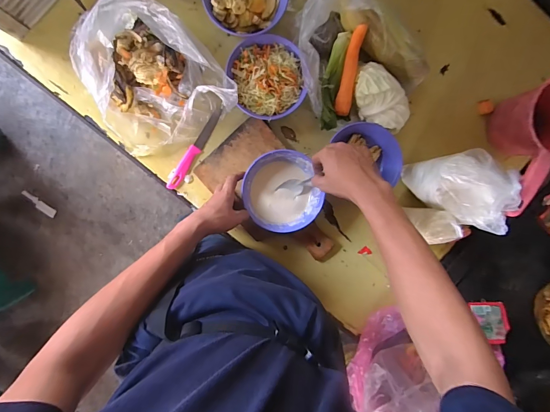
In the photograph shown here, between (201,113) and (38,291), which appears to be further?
(38,291)

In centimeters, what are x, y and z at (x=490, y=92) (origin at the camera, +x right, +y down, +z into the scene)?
(47.0, -24.9, 72.5)

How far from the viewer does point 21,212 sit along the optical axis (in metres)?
1.33

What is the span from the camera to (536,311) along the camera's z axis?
2.374 ft

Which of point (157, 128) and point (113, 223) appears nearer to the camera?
point (157, 128)

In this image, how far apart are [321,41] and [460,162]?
0.34 metres

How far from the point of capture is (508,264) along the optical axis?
0.76 metres

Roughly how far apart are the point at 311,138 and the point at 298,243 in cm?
21.5

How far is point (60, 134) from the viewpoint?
54.33 inches

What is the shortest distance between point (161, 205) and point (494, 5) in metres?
1.31

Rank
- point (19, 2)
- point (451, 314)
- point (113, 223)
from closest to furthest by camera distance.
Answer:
point (451, 314), point (19, 2), point (113, 223)

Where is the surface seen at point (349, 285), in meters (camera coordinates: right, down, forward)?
(0.160, 0.170, 0.699)

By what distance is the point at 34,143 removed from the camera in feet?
4.49

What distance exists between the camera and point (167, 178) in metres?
0.62

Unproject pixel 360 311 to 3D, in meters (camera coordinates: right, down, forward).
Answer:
(0.186, 0.232, 0.715)

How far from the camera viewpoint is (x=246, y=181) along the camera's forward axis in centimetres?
58.3

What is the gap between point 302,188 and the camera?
24.60 inches

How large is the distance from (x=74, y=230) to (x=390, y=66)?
4.647 feet

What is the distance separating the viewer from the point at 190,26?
0.64 m

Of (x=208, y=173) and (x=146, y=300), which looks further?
(x=208, y=173)

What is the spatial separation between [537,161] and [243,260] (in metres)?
0.54

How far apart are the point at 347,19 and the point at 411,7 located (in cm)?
18.5

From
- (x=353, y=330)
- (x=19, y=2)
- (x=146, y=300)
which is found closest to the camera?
(x=146, y=300)
